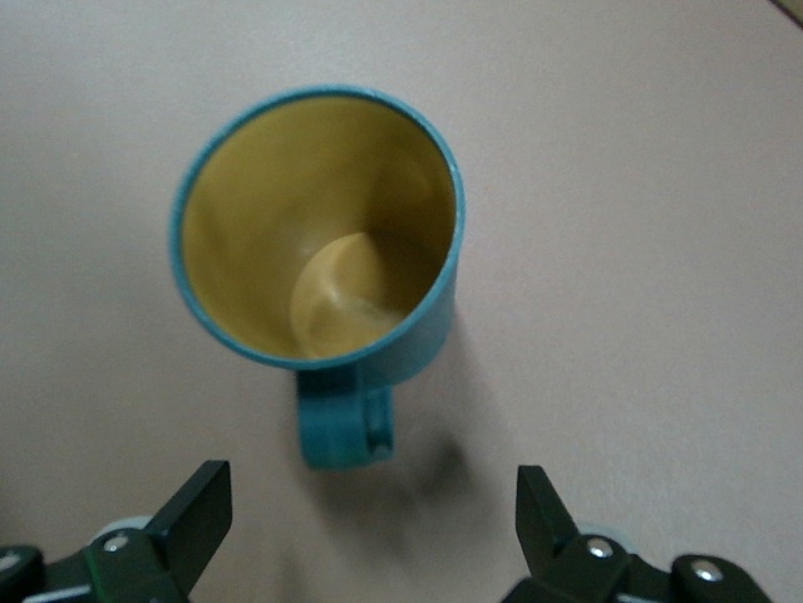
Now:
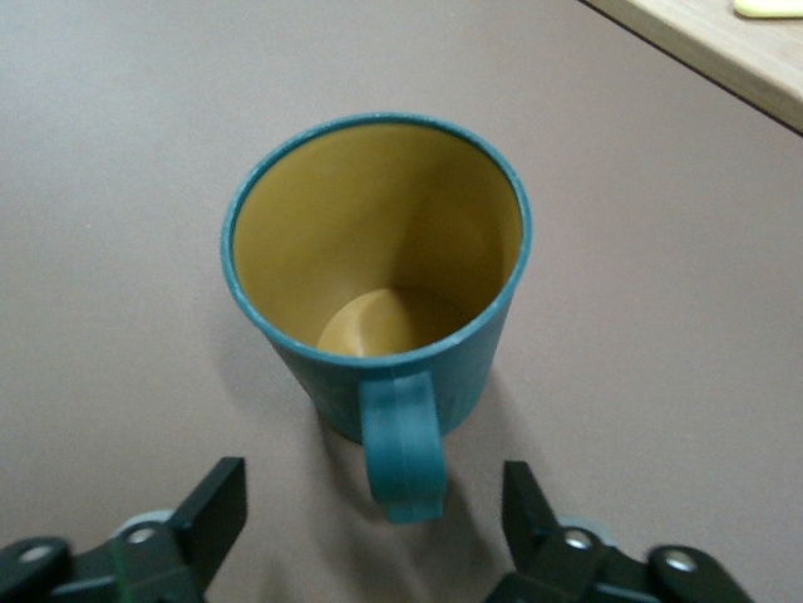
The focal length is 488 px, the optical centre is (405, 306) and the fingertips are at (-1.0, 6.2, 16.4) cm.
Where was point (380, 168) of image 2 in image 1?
[332, 136]
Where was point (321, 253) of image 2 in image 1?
[286, 213]
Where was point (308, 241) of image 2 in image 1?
[268, 206]
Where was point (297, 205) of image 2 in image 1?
[252, 177]
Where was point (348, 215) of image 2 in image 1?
[308, 177]
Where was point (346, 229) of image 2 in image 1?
[309, 188]
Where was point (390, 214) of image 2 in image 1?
[351, 171]
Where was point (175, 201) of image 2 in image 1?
[156, 128]
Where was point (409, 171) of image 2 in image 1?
[360, 137]
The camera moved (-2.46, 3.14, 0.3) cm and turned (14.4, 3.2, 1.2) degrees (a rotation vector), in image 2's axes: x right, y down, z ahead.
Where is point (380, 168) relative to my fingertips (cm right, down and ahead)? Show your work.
Same point in image 1: (332, 136)
Lens distortion: small
With the camera's turn undone = (332, 136) rotated by (-14.4, -3.2, -1.2) degrees = (306, 266)
Shift in y = 266 - 168 = 98 px
Pixels from centre = 266 - 306 = -40 px
Depth = (focal length × move down - pixels from centre × move ahead) / shift = (488 × 3.14 - (-40) × 0.3) / 98 = (1532.32 - (-12)) / 98 = 1544.32 / 98 = 15.8 cm
Right of the camera = (x - centre x) × depth / focal length = (380 - 405) × 15.8 / 488 = -0.8 cm
Down from the camera = (y - centre y) × depth / focal length = (168 - 306) × 15.8 / 488 = -4.5 cm
From the fingertips = (right, down, depth) - fingertips = (-0.8, -4.5, 15.8) - (-1.0, 6.2, 16.4) = (0.2, -10.7, -0.6) cm
Between the fingers? no
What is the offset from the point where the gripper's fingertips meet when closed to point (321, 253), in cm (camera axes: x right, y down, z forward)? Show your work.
Same point in image 1: (286, 213)
Lens distortion: small
With the camera's turn undone = (286, 213) rotated by (-14.4, -3.2, -1.2) degrees = (258, 339)
Shift in y = 339 - 253 = 86 px
Pixels from centre = 339 - 306 = 33 px
Depth = (focal length × move down - pixels from centre × move ahead) / shift = (488 × 3.14 - 33 × 0.3) / 86 = (1532.32 - 9.9) / 86 = 1522.42 / 86 = 17.7 cm
Right of the camera = (x - centre x) × depth / focal length = (321 - 405) × 17.7 / 488 = -3.0 cm
Down from the camera = (y - centre y) × depth / focal length = (253 - 306) × 17.7 / 488 = -1.9 cm
From the fingertips = (right, down, depth) - fingertips = (-3.0, -1.9, 17.7) - (-1.0, 6.2, 16.4) = (-2.0, -8.1, 1.3) cm
Between the fingers? no
